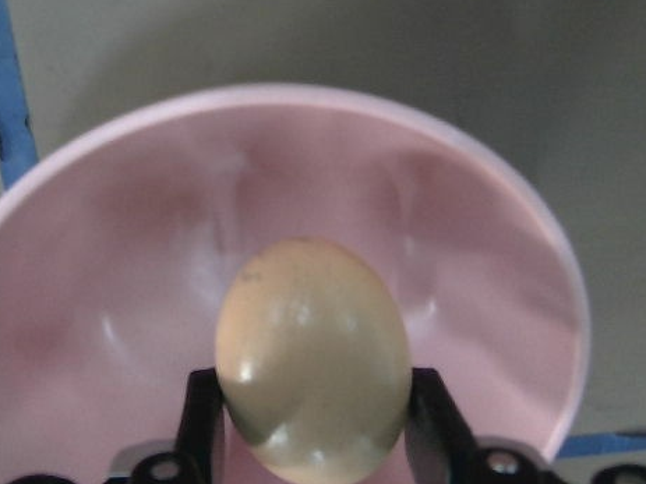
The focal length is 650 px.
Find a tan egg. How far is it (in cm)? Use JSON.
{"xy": [311, 354], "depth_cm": 13.6}
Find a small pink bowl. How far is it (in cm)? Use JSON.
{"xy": [88, 282], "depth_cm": 16.2}
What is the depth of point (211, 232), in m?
0.171
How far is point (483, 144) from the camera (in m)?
0.169
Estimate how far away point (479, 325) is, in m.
0.160
